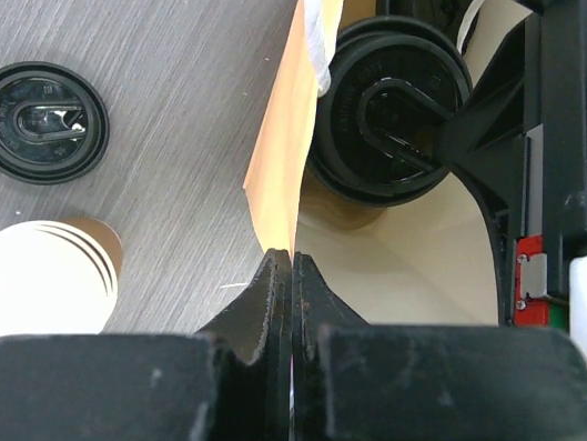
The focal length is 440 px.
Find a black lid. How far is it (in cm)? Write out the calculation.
Location: (38, 120)
Edge pixels: (38, 62), (38, 183)
Size in pixels = 183 - 62 = 121 px
Actual size ≈ 8.7 cm
Depth = focal length · actual size / size in pixels = 440 · 8.7 / 121 = 31.6 cm
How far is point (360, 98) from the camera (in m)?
0.192
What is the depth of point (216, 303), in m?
0.394
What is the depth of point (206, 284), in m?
0.390
